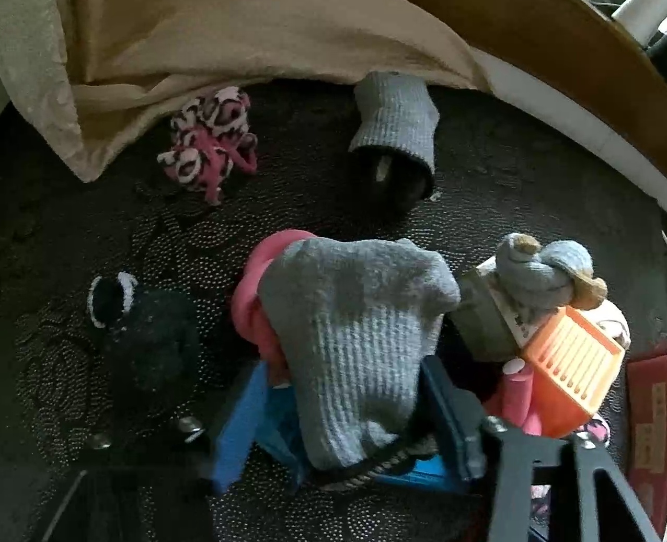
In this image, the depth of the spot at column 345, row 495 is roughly 13.9 centimetres.
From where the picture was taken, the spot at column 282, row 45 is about 18.8 centimetres away.
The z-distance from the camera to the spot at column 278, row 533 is 12.5 centimetres.
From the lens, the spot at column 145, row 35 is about 14.9 centimetres away.
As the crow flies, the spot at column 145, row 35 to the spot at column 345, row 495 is 31.3 centimetres.
